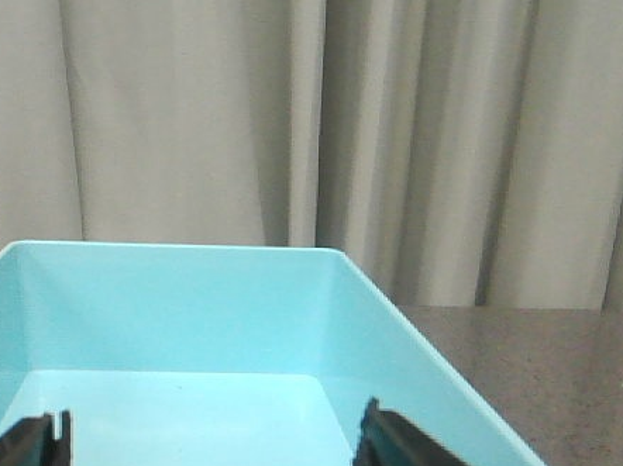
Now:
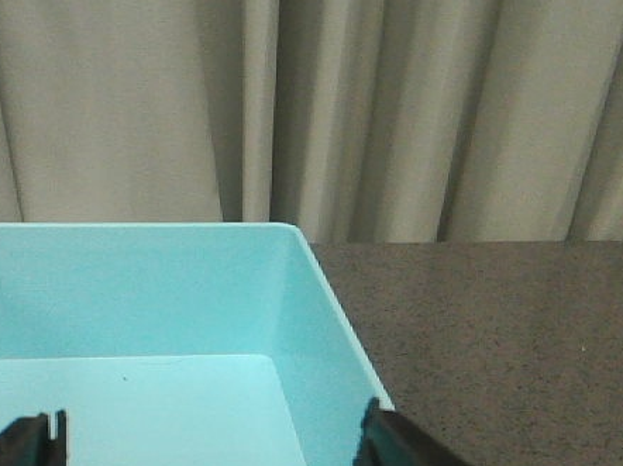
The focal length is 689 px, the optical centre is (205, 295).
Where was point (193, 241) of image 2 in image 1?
[246, 262]
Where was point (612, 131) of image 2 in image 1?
out of view
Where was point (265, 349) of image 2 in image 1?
[313, 371]
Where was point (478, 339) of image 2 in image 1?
[519, 376]
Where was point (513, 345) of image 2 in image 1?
[554, 381]
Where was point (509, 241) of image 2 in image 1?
[547, 306]
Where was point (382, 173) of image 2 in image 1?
[420, 241]
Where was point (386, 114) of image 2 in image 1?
[422, 186]
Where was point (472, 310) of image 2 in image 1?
[513, 354]
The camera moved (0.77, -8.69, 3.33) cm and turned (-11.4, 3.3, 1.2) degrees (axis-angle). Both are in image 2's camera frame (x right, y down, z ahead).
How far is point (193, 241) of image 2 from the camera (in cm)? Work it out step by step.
In image 1: (246, 262)
Lens distortion: small
With the camera's turn undone = (246, 262) rotated by (11.4, -3.3, -1.2) degrees = (205, 121)
Parallax in y = 121 - 241 = -120 px
Pixels from centre = 121 - 295 = -174 px
Depth = (focal length × move down - pixels from centre × move ahead) / parallax = (689 × (-8.69) - (-174) × 3.33) / (-120) = (-5987.41 - (-579.42)) / (-120) = -5407.99 / (-120) = 45.1 cm
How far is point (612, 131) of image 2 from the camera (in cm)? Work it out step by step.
In image 1: out of view, so can't triangulate
Estimated depth ≈ 66.6 cm
